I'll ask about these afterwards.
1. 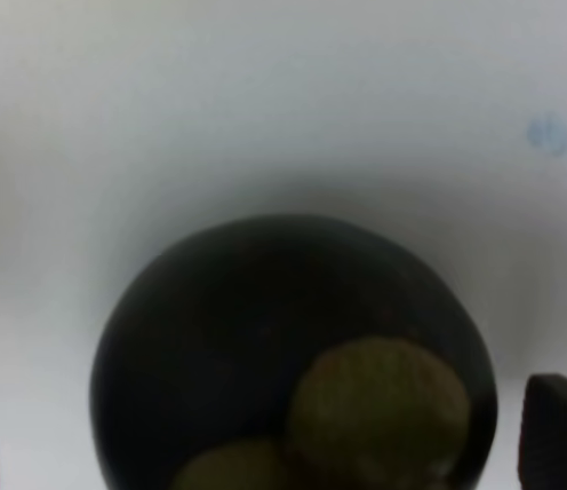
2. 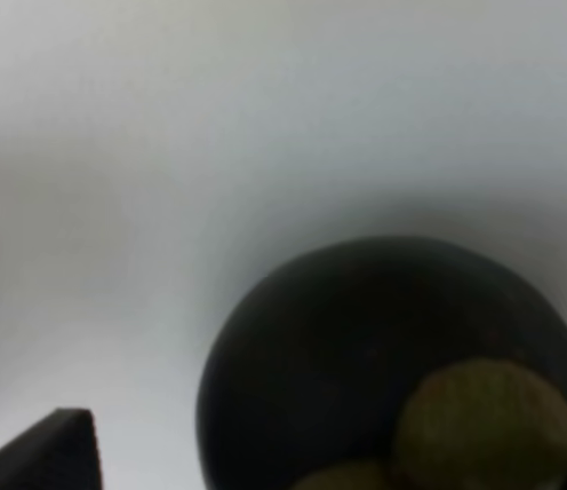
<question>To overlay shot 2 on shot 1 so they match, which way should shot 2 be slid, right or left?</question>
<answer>Left</answer>
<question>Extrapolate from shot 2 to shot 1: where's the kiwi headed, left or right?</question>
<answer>Left</answer>
